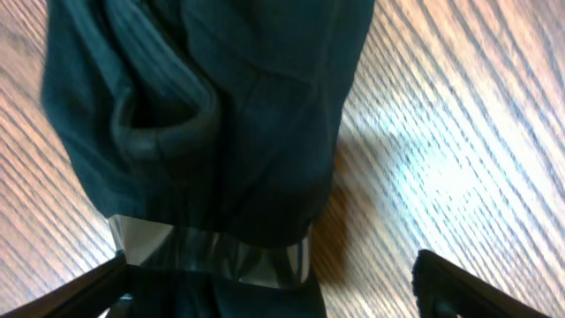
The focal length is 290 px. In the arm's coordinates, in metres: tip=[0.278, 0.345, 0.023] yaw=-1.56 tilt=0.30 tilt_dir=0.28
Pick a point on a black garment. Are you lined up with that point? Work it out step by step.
Black garment: pixel (197, 87)
Spot straight below the gripper: (284, 248)
Offset right in the image ≈ -0.033 m
Offset up in the image ≈ 0.057 m
Image right, in the arm's axes = (cos(yaw), sin(yaw)) = (cos(-1.56), sin(-1.56)) = (0.011, -1.000)
Image up, in the arm's axes = (-sin(yaw), cos(yaw)) = (1.000, 0.011)
Move = offset right × image right + offset up × image up = -0.033 × (0.011, -1.000) + 0.057 × (1.000, 0.011) = (0.057, 0.034) m
Target = tip + move = (0.278, 0.345) + (0.057, 0.034) = (0.335, 0.379) m
Distance to move = √(0.057² + 0.034²) = 0.066 m
Lined up (within 0.02 m)? 0.066 ≥ 0.02, so no
